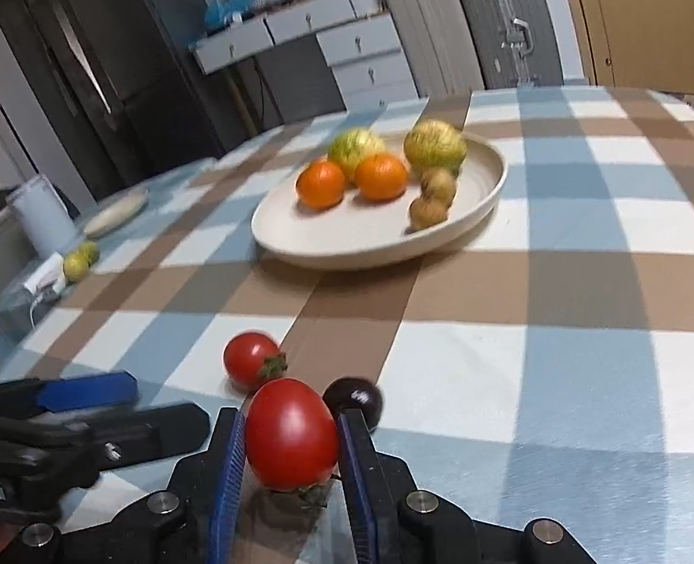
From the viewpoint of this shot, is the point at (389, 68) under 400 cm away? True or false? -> True.
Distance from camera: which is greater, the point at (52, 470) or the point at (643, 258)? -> The point at (643, 258) is more distant.
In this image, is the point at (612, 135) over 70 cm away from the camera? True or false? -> False.
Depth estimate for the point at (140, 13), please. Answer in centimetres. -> Estimated at 164.5 cm.
